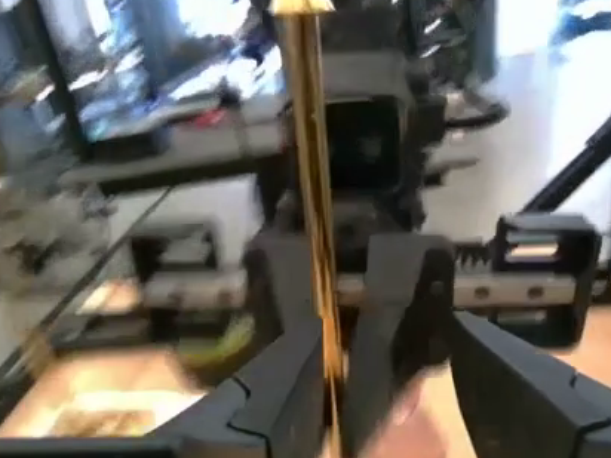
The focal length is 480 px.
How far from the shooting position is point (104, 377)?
0.583m

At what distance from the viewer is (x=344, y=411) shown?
0.126 metres

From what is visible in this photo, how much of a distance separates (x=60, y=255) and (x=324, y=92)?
2.505 m

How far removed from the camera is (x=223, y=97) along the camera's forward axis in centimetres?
126.9

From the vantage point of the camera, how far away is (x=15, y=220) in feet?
7.781

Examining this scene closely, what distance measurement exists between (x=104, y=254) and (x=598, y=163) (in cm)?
242.9

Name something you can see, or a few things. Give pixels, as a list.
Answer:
- gold stem (310,197)

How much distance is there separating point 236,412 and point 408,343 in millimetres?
112

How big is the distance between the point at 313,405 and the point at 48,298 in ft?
8.790

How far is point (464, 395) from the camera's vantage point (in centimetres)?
9.2

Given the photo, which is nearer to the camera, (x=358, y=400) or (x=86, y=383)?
(x=358, y=400)

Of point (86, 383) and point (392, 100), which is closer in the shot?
point (392, 100)

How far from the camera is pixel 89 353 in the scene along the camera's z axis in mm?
632

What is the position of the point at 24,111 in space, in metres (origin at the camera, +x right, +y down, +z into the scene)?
(-2.421, -1.011, 4.336)

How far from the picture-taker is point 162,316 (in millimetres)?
211

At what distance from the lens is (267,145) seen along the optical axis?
2.972 feet

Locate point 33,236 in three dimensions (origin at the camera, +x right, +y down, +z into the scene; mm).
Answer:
(-1271, 36, 2330)
